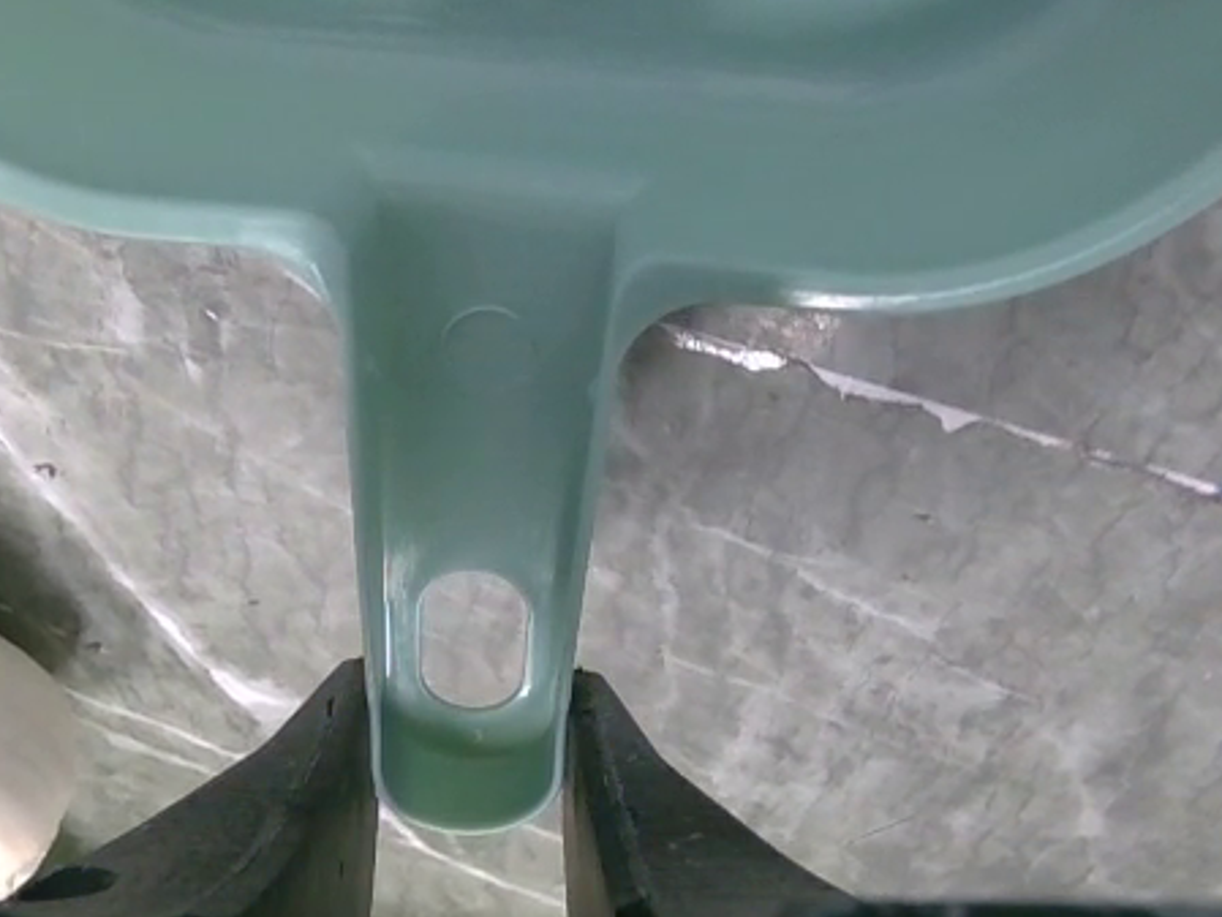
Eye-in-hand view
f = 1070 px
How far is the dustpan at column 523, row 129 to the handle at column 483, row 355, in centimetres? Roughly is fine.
About 2 cm
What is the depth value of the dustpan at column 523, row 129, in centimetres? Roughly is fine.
About 11 cm
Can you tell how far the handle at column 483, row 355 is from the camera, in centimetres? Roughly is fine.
About 11 cm
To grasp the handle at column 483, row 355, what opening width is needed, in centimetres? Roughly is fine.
About 3 cm
